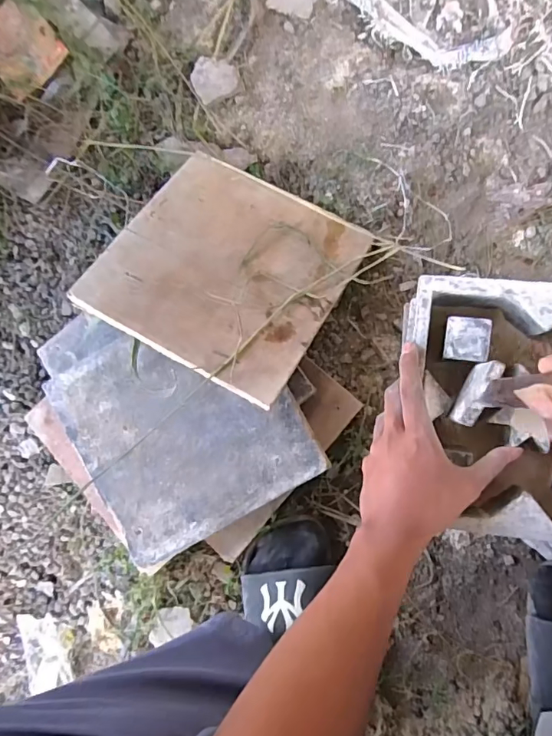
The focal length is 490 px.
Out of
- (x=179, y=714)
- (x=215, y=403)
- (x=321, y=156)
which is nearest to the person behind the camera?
(x=179, y=714)

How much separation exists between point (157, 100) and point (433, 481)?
1.849ft

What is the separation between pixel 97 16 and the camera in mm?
656

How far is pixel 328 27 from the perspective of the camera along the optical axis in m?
0.62

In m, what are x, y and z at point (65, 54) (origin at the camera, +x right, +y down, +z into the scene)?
(-0.254, -0.378, 0.644)

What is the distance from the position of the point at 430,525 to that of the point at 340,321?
0.914 feet

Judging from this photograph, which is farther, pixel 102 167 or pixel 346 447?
pixel 102 167

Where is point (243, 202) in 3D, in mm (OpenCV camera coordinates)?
(-37, -190, 591)

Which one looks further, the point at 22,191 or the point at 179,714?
the point at 22,191

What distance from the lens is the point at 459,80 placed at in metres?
0.58

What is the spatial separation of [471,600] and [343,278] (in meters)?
0.41

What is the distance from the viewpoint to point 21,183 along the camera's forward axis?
0.66m

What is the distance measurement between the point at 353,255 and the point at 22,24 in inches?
19.67

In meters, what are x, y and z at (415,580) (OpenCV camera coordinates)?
(0.168, 0.256, 0.561)

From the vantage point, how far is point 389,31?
597 mm

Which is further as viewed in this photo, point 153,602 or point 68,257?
point 68,257

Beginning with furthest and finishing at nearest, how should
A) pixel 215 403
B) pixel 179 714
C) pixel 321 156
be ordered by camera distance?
pixel 321 156 → pixel 215 403 → pixel 179 714

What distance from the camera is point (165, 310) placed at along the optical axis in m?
0.52

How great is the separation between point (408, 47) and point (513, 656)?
71.8cm

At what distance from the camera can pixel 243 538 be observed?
573 millimetres

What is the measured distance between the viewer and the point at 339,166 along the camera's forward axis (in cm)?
61.3

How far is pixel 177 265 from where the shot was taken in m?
0.54

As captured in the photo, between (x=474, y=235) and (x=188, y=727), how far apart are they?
0.55 m
